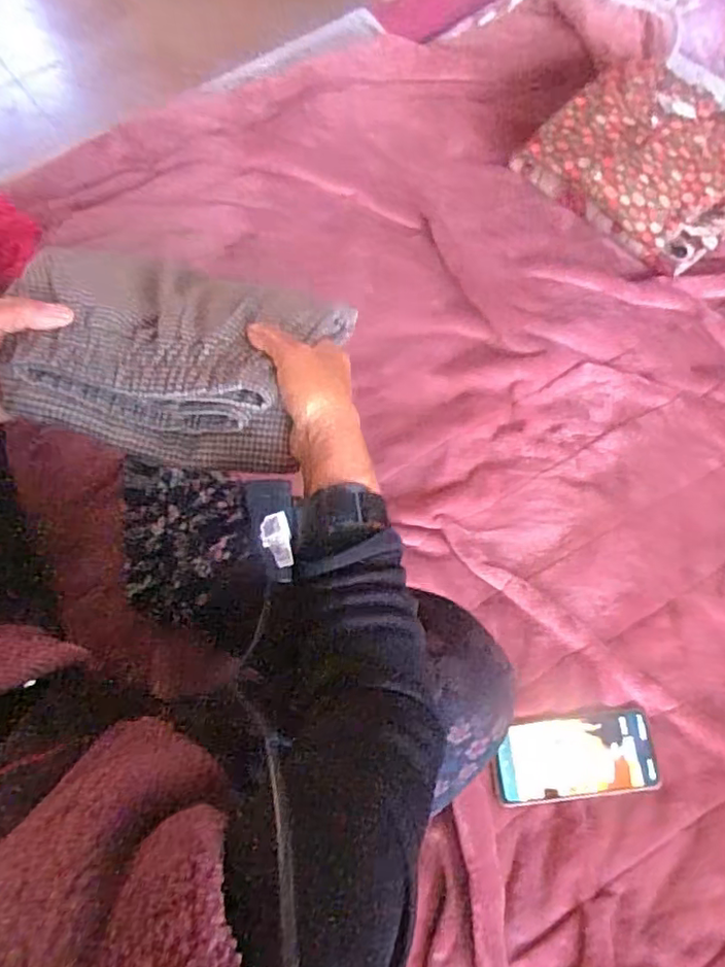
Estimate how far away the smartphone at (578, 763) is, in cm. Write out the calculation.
Edge pixels: (494, 767), (653, 746)
True size across the line of sight ≈ 16.1 cm
Size in pixels = √((653 - 494)² + (767 - 746)²) = 160 px
Focal length ≈ 620 px
Depth = focal length · true size / size in pixels = 620 · 16.1 / 160 = 62.4 cm
